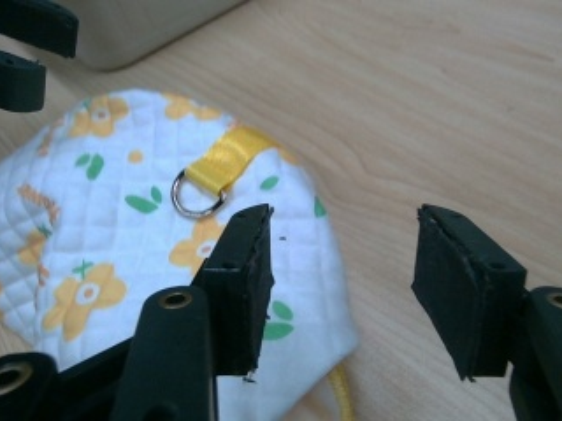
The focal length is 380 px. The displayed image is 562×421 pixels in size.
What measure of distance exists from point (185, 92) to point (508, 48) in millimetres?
240

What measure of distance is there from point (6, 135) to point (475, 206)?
32.6cm

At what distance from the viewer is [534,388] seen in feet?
0.20

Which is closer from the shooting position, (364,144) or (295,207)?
(295,207)

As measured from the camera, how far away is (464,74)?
253 millimetres

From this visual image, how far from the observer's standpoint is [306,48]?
0.30 m

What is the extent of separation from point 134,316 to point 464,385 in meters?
0.12

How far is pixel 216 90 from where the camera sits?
289 millimetres

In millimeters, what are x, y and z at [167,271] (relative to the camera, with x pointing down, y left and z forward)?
(22, 40, 140)

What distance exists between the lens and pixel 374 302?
16.9 cm

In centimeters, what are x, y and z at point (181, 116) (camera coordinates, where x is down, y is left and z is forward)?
(-4.2, 4.4, 17.6)

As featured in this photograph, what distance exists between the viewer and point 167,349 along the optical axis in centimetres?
5.6

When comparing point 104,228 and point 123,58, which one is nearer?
point 104,228

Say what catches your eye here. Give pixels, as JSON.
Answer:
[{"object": "small metal ring", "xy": [197, 195]}]

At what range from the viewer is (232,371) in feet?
0.24

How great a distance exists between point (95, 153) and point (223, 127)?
0.06 meters

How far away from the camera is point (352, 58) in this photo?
11.22 inches

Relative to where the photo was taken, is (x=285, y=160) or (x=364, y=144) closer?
(x=285, y=160)
